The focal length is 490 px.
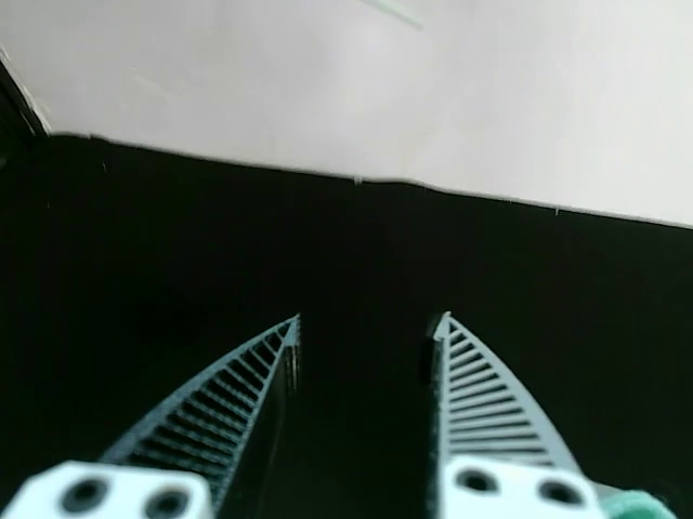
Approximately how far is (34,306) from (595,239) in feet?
1.386

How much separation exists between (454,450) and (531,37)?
0.937ft

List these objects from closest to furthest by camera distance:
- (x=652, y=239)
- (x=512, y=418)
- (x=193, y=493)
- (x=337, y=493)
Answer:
(x=193, y=493), (x=512, y=418), (x=337, y=493), (x=652, y=239)

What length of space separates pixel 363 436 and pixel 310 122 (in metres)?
0.240

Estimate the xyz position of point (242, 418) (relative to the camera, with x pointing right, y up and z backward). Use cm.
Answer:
(-1.8, -3.2, -9.6)

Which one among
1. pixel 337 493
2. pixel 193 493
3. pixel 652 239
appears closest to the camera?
pixel 193 493

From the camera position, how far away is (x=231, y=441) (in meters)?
0.090

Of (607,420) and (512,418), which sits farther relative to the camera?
(607,420)

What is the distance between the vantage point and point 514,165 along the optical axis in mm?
404

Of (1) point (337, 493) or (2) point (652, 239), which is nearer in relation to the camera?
(1) point (337, 493)

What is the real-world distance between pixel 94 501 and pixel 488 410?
6.9 cm

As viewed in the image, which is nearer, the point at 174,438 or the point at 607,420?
the point at 174,438

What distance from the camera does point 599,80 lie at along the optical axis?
1.046 feet

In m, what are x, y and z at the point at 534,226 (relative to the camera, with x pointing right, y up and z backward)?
(0.156, 0.021, -0.387)

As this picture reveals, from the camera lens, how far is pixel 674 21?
0.275 m

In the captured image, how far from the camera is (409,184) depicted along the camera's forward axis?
41.3cm

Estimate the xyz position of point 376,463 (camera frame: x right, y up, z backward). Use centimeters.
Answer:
(2.5, -12.7, -29.9)

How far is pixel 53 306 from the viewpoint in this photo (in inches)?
14.18

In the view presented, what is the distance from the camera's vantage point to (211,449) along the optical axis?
0.088m

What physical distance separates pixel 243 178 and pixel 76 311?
6.45 inches

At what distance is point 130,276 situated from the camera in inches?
14.68

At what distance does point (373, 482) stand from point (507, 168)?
0.264 meters

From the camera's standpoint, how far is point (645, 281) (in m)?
0.361
